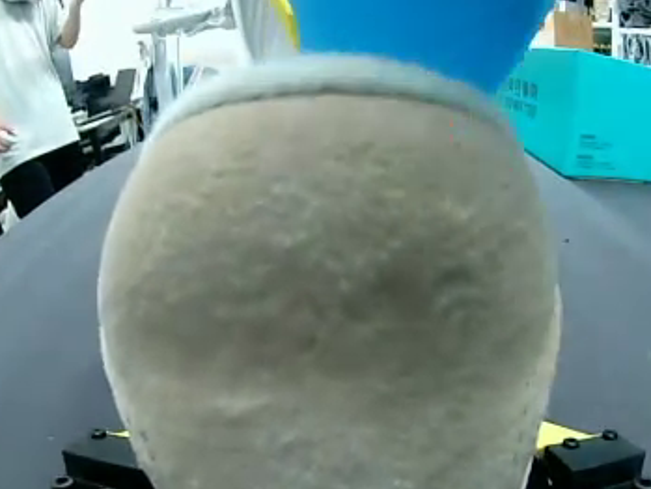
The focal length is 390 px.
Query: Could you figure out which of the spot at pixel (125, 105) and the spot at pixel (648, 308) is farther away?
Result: the spot at pixel (125, 105)
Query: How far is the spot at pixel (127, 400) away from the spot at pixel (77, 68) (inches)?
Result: 167.2 inches
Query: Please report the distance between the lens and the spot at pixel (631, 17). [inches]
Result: 91.8 inches
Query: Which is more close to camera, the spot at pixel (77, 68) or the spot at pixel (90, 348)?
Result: the spot at pixel (90, 348)
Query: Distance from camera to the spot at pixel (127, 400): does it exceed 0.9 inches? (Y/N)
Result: Y
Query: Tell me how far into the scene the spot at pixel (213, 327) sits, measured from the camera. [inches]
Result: 1.8 inches
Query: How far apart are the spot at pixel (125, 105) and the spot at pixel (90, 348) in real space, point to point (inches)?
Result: 91.4 inches
